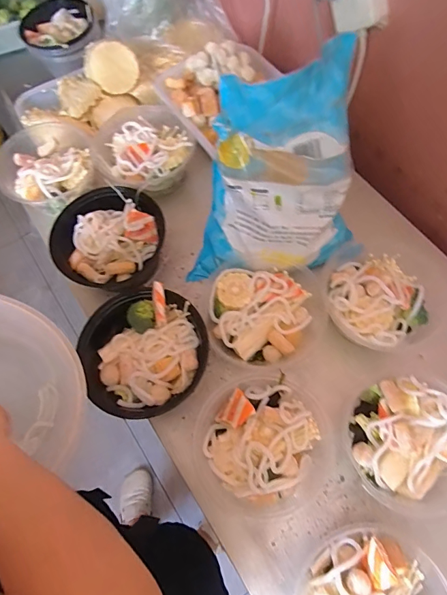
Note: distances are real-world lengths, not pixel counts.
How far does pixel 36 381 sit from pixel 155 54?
0.711m

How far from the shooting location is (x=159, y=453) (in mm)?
1398

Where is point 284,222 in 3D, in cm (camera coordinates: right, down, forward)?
(8.1, -10.0, 51.0)

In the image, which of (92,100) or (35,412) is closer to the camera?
(35,412)

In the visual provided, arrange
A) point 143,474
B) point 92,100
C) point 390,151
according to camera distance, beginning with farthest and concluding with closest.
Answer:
point 143,474 > point 92,100 > point 390,151

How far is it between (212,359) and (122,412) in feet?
0.467

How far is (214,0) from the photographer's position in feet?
2.586

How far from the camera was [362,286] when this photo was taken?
0.531m

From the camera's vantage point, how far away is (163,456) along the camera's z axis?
139.2 centimetres

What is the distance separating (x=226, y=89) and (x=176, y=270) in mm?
287

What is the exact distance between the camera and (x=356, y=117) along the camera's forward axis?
0.675 metres

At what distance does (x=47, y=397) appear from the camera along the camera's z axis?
1.754 feet

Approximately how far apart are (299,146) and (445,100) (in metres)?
0.329

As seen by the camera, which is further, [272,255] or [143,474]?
[143,474]

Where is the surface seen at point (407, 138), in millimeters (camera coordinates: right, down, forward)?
(319, -276, 658)

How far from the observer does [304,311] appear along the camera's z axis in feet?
1.761

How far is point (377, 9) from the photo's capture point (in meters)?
0.535

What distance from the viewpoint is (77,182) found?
63.9cm

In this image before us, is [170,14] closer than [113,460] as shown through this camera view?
Yes

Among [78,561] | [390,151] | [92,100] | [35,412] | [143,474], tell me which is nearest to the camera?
[78,561]

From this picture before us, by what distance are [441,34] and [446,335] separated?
1.649 ft

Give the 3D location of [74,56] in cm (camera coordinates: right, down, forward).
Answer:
(-33.1, -53.9, 87.3)

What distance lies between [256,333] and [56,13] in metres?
0.920
